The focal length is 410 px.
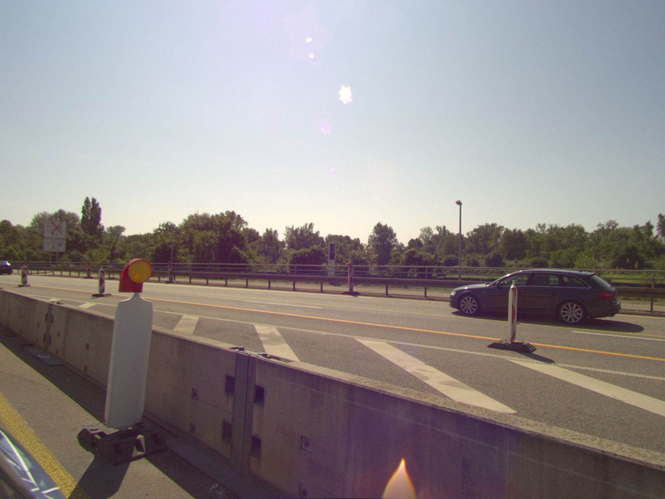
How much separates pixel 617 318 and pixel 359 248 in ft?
56.9

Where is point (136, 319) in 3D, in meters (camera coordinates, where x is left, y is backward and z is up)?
(5.78, -12.42, -2.01)

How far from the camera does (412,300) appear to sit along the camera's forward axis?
17031 millimetres

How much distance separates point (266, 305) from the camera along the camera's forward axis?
15766 mm

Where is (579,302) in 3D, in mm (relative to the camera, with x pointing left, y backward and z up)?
(-6439, -10632, -1359)

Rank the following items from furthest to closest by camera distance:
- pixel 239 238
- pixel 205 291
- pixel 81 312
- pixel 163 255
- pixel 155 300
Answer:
pixel 163 255, pixel 239 238, pixel 205 291, pixel 155 300, pixel 81 312

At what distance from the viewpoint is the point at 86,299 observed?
1853 cm

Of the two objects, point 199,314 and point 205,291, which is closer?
point 199,314

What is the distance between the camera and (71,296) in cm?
1970

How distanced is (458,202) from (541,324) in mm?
11517

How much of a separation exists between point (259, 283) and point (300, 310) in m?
14.2

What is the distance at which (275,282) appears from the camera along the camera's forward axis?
93.9 ft

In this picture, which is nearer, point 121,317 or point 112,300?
point 121,317

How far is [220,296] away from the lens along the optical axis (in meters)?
19.6

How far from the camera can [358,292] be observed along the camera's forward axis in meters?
20.7

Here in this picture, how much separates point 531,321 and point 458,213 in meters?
11.1

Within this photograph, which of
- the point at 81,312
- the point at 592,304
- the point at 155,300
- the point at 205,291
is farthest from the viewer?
the point at 205,291

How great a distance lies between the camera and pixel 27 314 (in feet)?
27.7

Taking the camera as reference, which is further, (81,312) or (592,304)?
(81,312)

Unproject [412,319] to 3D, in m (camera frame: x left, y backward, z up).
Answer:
(-2.33, -11.96, -1.97)

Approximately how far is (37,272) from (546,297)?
51.8 m

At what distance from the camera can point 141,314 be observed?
13520 mm

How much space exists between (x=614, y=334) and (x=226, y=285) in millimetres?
22109
